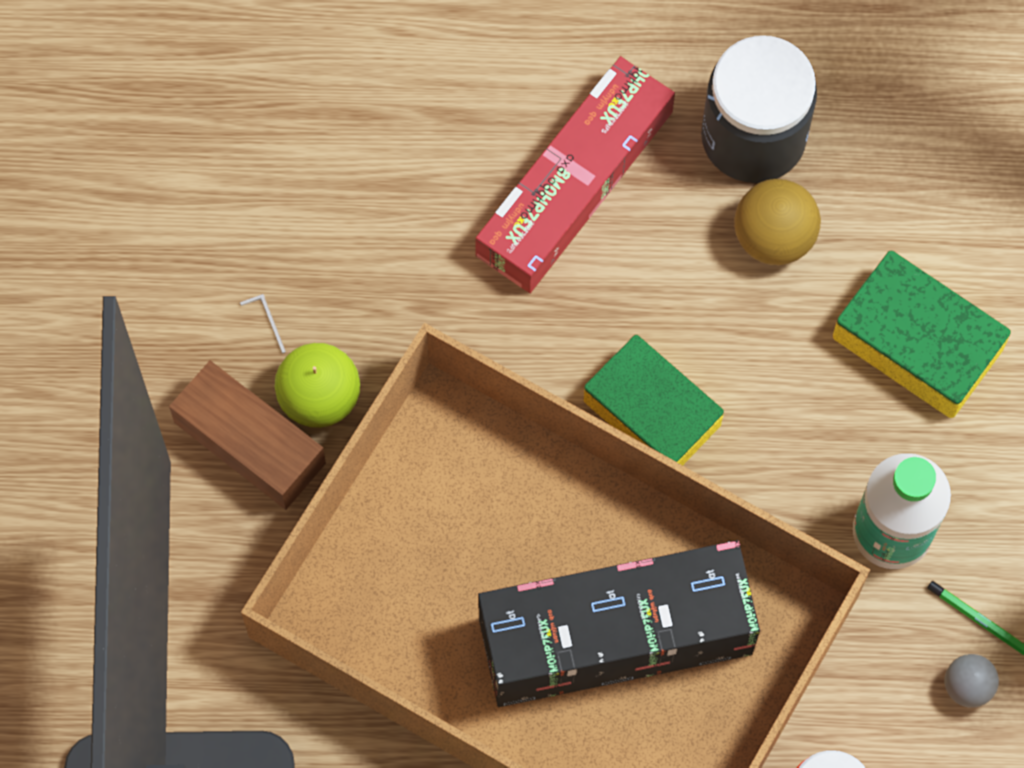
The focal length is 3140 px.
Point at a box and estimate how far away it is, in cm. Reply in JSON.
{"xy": [618, 623], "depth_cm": 227.9}
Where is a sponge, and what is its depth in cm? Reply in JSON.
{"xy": [921, 333], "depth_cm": 239.2}
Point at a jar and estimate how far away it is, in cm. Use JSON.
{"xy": [758, 109], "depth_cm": 237.9}
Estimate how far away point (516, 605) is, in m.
2.283
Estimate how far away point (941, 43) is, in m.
2.514
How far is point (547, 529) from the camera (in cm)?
238.0
